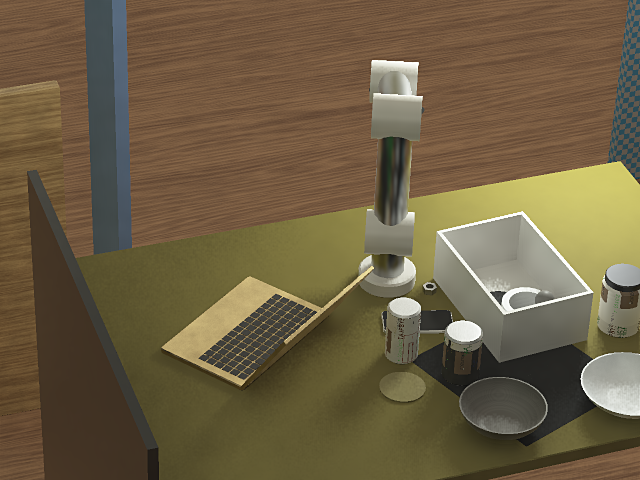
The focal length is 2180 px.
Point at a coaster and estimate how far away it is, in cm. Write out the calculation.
Position in the image: (402, 387)
Opposite edges: (379, 387), (425, 387)
Span in the image = 425 - 379 = 46 px
True span ≈ 9.0 cm
Depth = focal length × true span / span in the image = 2180 × 9.0 / 46 = 426.5 cm
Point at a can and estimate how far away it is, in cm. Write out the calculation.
Position in the image: (402, 330)
Opposite edges: (400, 363), (404, 298)
Span in the image = √((404 - 400)² + (363 - 298)²) = 65 px
True span ≈ 13.1 cm
Depth = focal length × true span / span in the image = 2180 × 13.1 / 65 = 439.4 cm
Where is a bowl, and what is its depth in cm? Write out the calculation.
Position in the image: (503, 407)
Opposite edges: (460, 408), (547, 408)
Span in the image = 547 - 460 = 87 px
True span ≈ 16.5 cm
Depth = focal length × true span / span in the image = 2180 × 16.5 / 87 = 413.4 cm
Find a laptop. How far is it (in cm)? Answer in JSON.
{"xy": [249, 331], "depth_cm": 436.4}
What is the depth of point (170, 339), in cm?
435.7
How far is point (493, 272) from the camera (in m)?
4.567
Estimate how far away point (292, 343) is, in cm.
422.8
